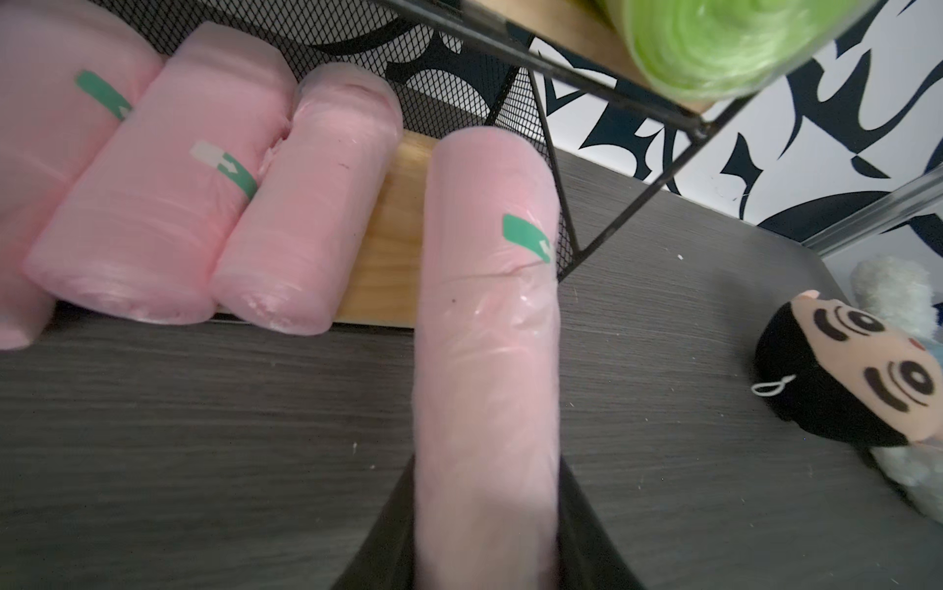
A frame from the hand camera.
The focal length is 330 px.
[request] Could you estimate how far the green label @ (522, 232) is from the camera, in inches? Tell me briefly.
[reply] I'd say 3.5in.
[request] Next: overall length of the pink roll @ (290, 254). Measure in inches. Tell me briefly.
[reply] I'd say 5.5in.
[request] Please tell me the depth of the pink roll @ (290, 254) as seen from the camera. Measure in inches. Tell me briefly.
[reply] 5.1in from the camera.
